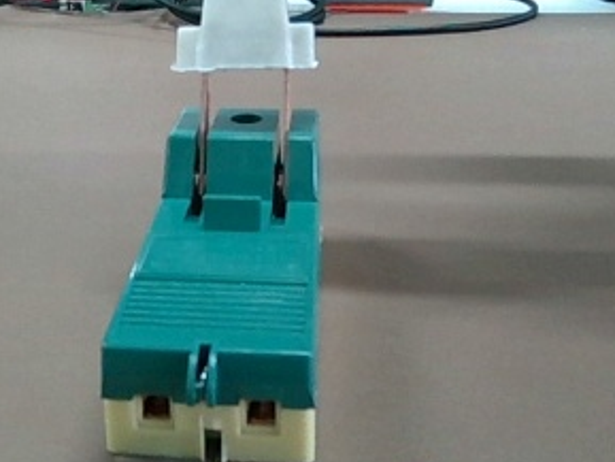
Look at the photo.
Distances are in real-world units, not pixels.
**Give an estimate of the distance between the point at (18, 269) and the point at (524, 431).**
About 15.7 centimetres apart.

**If you measured from the camera, how much farther would the point at (230, 120) be than the point at (288, 358)?**
Something like 7.0 centimetres.

**What's the camera depth reading for the point at (545, 50)?**
Close to 53.2 centimetres.

**Determine whether the point at (309, 352) is positioned farther from the camera than the point at (18, 269).**
nope

**Where along the depth axis is the point at (426, 137), counting from the camera?**
About 37.6 centimetres from the camera.

